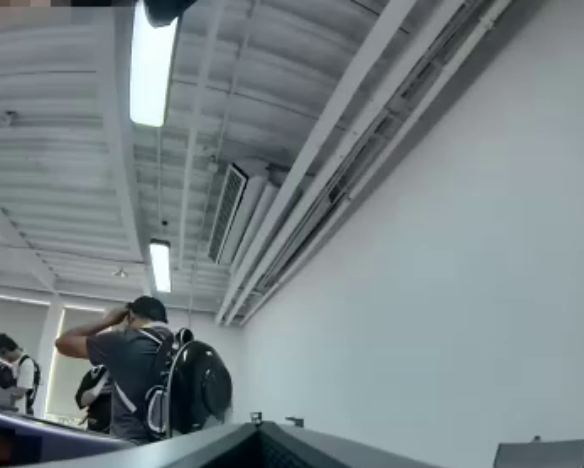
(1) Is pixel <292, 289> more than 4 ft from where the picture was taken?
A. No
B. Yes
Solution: B.
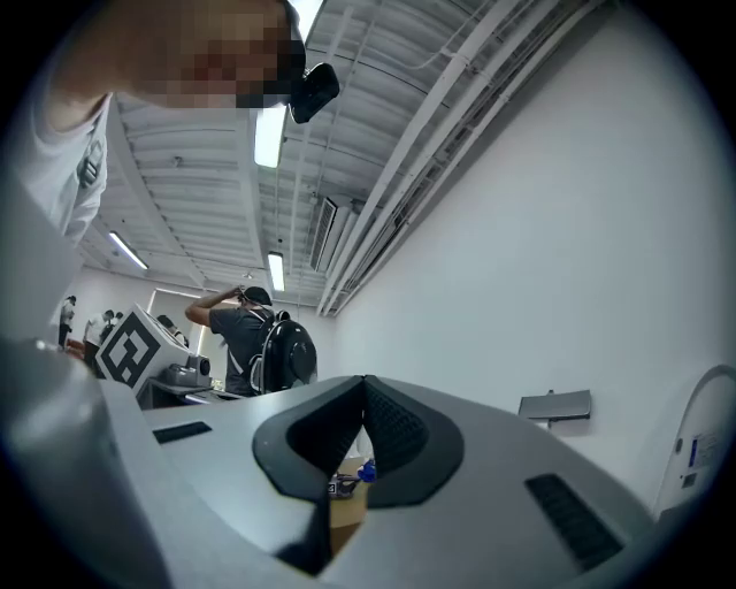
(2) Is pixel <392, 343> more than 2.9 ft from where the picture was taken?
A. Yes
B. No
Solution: A.
